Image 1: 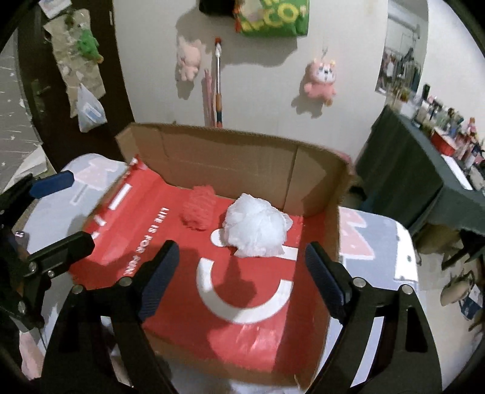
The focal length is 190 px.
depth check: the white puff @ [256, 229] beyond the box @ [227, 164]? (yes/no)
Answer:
No
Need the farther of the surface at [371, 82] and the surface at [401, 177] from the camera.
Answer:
surface at [371, 82]
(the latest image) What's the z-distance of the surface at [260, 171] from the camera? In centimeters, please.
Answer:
27.2
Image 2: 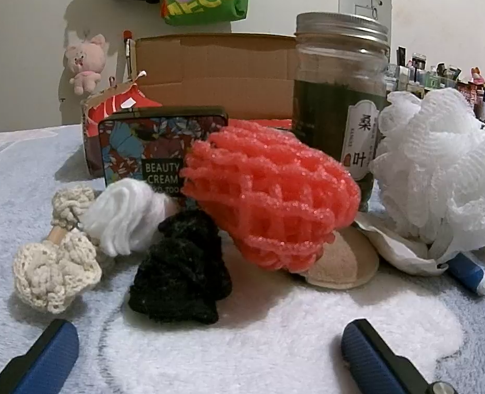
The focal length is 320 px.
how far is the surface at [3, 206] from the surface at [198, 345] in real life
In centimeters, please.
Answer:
20.0
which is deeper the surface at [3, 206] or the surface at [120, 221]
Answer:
surface at [3, 206]
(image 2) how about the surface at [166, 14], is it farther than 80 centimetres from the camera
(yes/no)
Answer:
Yes
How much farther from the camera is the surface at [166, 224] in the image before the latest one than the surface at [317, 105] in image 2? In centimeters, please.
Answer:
13.0
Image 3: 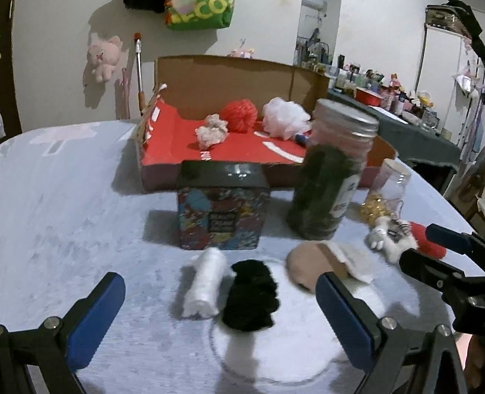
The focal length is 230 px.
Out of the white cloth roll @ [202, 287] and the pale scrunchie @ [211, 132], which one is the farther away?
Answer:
pale scrunchie
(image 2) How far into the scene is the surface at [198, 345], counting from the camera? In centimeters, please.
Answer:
10.5
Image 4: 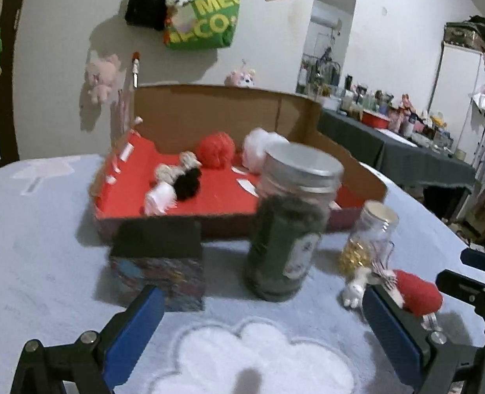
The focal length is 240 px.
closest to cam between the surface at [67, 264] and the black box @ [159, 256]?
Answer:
black box @ [159, 256]
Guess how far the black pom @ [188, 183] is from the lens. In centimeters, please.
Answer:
31.5
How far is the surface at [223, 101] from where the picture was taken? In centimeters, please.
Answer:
43.0
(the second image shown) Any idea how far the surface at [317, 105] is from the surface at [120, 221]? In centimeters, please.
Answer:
12.1
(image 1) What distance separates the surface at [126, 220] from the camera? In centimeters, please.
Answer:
28.3
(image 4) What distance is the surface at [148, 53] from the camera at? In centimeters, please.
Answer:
102.1
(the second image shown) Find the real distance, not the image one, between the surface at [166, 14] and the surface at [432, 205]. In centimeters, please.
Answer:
117.2
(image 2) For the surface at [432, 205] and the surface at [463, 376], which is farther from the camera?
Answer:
surface at [432, 205]
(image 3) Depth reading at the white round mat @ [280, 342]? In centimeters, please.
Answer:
13.2
